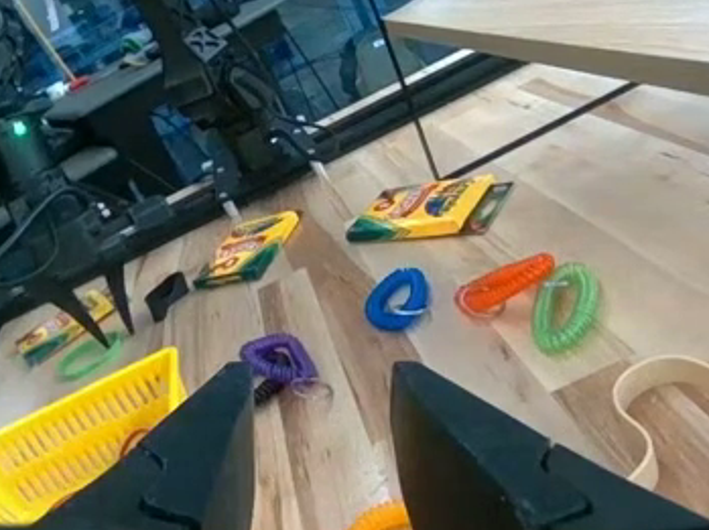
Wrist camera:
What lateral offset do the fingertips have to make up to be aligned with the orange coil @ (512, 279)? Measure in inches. 4.9 inches to the right
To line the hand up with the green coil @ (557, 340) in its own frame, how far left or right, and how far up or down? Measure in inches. 5.1 inches to the right / 3.5 inches down
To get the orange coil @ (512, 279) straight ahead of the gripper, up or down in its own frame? Down
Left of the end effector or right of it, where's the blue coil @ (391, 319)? Right
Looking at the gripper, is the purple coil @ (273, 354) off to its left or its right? Left
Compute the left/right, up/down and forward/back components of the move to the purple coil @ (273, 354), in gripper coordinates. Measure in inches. 0.6 inches to the left / 5.5 inches down / 11.1 inches forward
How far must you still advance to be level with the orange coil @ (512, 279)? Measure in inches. 10.2 inches
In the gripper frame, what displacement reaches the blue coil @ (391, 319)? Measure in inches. 2.3 inches to the right / 4.4 inches down / 10.8 inches forward
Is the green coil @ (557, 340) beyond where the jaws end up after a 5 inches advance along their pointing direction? Yes
